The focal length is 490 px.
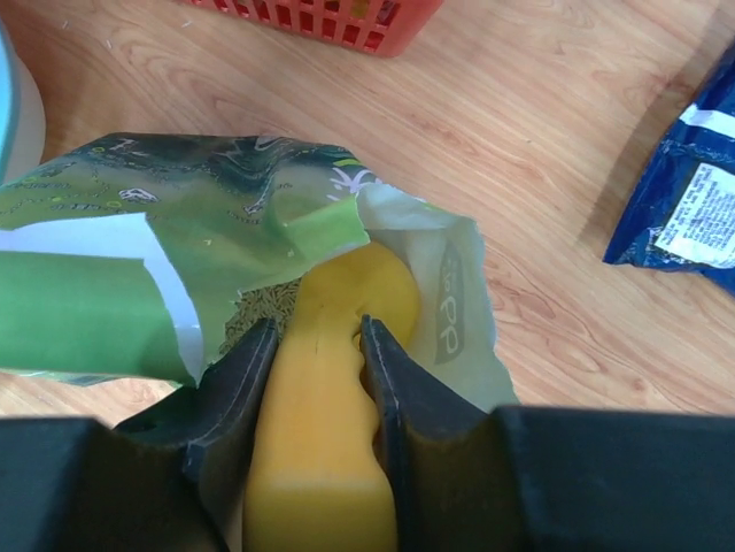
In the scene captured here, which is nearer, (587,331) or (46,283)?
(46,283)

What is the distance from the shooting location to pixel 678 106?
0.368 m

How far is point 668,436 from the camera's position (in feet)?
0.117

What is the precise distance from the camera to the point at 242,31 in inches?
13.34

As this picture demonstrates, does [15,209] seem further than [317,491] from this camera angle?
Yes

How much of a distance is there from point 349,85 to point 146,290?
1.027 feet

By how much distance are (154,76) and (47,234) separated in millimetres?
318

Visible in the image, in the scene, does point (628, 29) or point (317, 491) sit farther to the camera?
point (628, 29)

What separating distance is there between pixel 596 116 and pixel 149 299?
1.221ft

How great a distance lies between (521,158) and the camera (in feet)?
1.188

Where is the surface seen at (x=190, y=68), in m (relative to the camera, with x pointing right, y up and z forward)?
(-0.127, 0.148, 0.338)

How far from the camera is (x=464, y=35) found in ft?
1.156

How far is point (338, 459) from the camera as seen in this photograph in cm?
7.8

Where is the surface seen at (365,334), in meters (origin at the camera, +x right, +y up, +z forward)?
(-0.001, -0.015, 0.130)

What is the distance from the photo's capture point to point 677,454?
1.37 inches

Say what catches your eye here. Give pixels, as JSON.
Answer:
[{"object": "yellow scoop", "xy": [345, 288]}]

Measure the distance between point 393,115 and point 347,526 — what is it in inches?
12.54

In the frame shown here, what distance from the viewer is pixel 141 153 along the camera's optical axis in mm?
227
